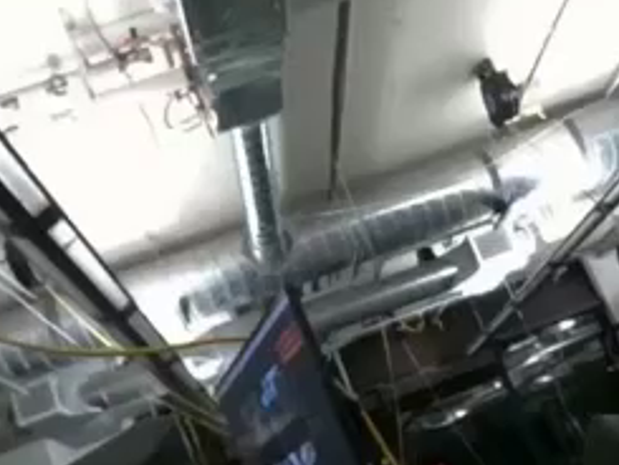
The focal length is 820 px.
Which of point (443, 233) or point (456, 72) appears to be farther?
point (443, 233)

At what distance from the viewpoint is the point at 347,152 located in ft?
14.266

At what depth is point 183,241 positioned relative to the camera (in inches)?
172.56

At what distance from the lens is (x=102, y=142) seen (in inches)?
131.90

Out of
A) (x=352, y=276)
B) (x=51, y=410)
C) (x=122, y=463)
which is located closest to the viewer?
(x=122, y=463)

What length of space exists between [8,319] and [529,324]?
3.239 meters

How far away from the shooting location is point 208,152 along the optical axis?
3.704 meters

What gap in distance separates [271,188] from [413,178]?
3.957 feet

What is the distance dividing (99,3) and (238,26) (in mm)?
628

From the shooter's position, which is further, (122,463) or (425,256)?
(425,256)

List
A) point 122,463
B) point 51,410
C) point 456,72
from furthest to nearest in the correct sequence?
1. point 51,410
2. point 456,72
3. point 122,463

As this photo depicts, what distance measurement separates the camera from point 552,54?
416.9 centimetres

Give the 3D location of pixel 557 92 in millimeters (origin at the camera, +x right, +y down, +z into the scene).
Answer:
(1356, -758, 4528)

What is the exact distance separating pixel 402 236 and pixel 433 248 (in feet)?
1.620

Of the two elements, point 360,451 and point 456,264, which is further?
point 456,264

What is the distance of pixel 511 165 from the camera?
474.5cm

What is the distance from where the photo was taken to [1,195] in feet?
6.799

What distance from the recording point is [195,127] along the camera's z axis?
3.498m

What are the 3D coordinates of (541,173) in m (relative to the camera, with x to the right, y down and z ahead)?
(1.373, -0.342, 4.848)

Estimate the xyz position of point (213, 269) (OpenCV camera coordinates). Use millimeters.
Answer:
(-510, 202, 4377)

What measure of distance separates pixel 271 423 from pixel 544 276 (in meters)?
4.370

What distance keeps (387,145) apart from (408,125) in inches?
6.90

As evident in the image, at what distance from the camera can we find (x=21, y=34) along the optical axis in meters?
2.748
